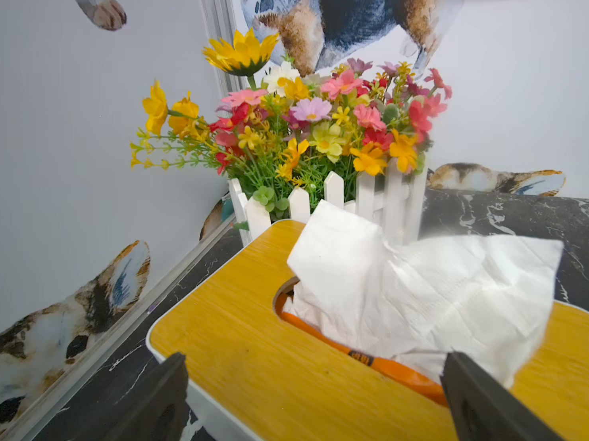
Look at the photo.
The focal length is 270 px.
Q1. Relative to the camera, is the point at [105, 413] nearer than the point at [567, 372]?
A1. No

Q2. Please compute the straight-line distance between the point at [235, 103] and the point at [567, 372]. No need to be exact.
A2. 0.22 metres

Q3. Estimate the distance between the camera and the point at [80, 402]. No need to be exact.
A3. 0.23 metres

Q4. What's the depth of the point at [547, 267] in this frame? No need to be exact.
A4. 0.09 metres

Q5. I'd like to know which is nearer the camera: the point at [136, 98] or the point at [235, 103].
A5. The point at [235, 103]

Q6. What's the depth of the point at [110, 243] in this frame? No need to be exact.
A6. 0.32 metres

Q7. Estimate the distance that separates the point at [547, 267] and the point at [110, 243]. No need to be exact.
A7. 0.38 metres

